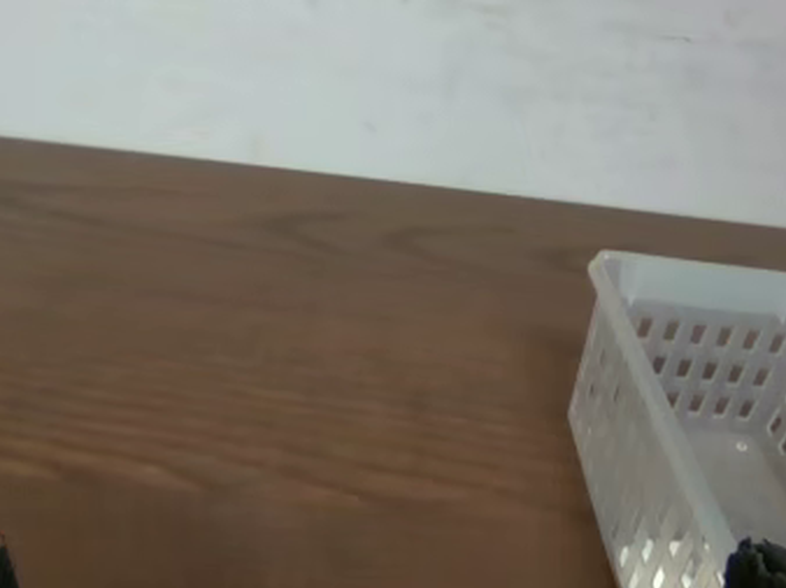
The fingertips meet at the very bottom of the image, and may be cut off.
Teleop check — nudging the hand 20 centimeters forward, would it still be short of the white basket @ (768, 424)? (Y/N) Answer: Y
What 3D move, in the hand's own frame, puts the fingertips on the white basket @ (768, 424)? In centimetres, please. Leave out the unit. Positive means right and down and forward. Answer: 20.6, 14.6, 25.0
